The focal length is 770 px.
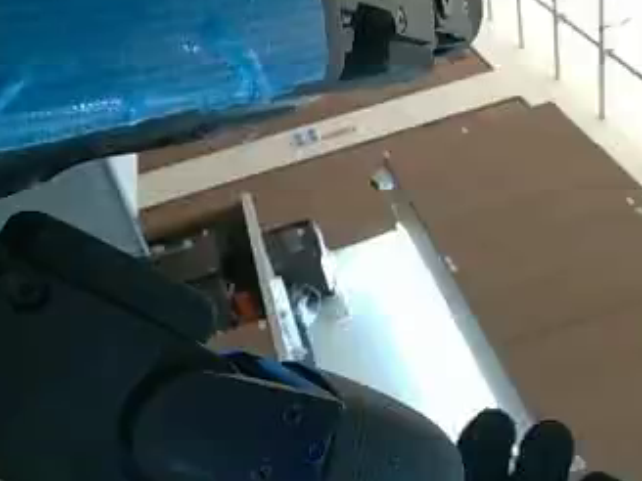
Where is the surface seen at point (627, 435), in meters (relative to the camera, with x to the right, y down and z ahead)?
(0.789, 0.502, 1.933)

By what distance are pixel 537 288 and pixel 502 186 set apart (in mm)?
584

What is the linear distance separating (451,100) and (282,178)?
3.019 feet

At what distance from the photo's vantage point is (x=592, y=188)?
2770 millimetres

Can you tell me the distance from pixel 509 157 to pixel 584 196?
39.2 centimetres

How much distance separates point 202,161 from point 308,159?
52.5cm

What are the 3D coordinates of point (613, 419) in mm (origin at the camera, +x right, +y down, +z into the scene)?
(770, 472, 1978)

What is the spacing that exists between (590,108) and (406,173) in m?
0.923

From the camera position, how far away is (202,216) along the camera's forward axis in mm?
3166

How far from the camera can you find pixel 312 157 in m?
3.278

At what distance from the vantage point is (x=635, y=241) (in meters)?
2.496

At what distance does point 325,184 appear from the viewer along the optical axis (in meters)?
3.113

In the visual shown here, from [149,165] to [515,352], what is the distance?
79.41 inches

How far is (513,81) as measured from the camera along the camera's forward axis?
359.5 centimetres

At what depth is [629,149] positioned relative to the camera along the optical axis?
303.8 centimetres

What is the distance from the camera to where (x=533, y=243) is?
2596mm

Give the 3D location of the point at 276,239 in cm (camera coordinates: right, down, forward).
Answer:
(-16.2, -0.3, 287.7)

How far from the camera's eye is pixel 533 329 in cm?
228.8
